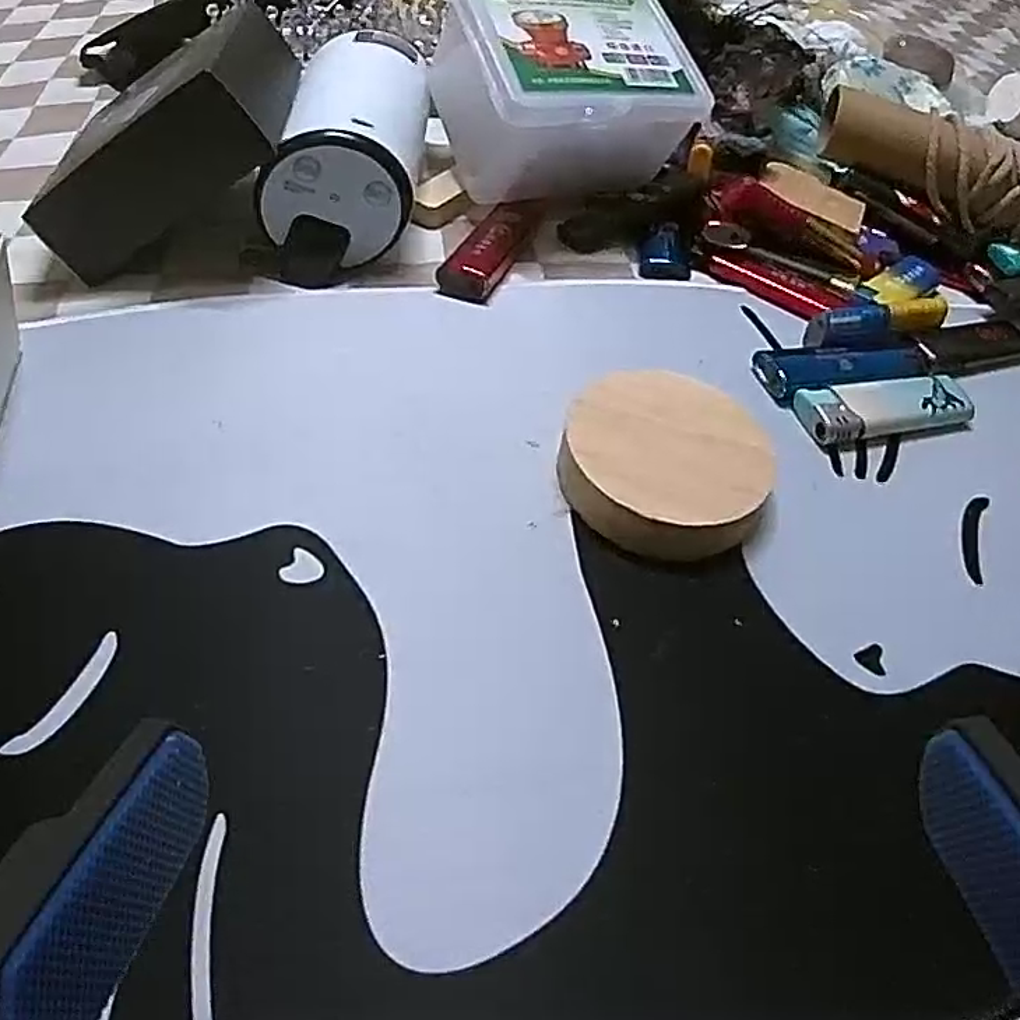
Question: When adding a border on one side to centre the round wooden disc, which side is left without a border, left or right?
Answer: Left.

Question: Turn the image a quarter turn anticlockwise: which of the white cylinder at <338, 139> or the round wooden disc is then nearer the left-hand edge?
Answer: The white cylinder.

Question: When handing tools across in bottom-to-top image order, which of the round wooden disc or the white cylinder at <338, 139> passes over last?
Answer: The white cylinder.

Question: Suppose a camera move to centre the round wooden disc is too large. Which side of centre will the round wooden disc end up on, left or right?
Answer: Left.

